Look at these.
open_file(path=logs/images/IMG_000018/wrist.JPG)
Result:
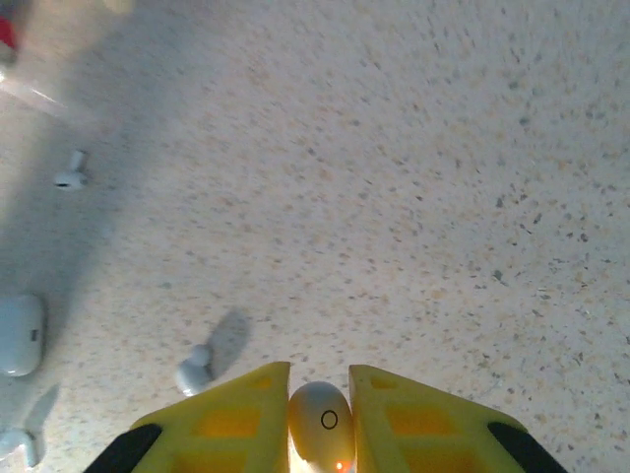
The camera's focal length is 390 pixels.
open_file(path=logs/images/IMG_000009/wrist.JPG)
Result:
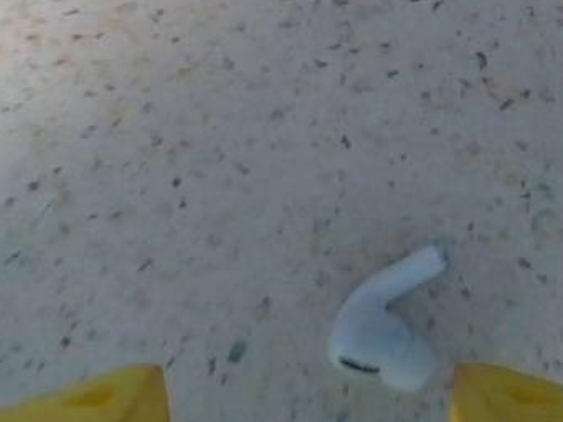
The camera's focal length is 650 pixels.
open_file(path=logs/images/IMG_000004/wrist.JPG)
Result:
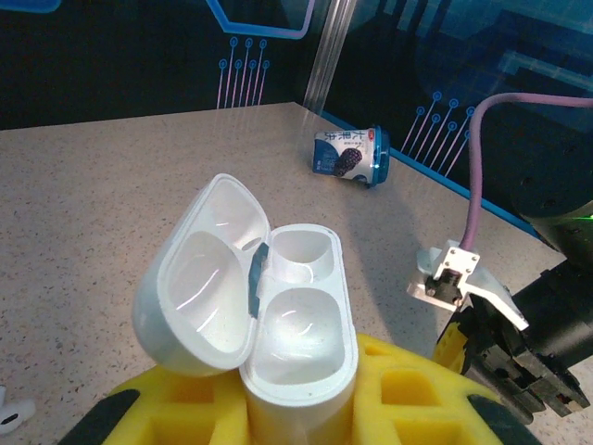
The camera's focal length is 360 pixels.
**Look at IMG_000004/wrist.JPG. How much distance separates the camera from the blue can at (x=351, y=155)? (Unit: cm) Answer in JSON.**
{"value_cm": 54.9}

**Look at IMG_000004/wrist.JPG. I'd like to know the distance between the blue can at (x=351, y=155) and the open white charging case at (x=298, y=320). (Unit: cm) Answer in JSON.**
{"value_cm": 49.7}

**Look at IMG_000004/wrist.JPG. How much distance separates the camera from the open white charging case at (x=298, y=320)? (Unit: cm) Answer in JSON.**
{"value_cm": 7.5}

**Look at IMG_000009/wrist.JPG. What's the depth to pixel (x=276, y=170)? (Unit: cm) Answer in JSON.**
{"value_cm": 15.1}

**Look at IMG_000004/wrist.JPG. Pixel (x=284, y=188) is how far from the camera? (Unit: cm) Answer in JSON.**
{"value_cm": 52.7}

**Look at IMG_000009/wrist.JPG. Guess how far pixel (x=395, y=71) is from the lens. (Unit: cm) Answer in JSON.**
{"value_cm": 14.8}

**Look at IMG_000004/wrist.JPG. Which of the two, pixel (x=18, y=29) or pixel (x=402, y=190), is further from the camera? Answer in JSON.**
{"value": "pixel (x=402, y=190)"}

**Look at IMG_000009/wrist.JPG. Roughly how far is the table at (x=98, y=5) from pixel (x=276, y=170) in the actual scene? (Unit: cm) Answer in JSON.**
{"value_cm": 6.3}

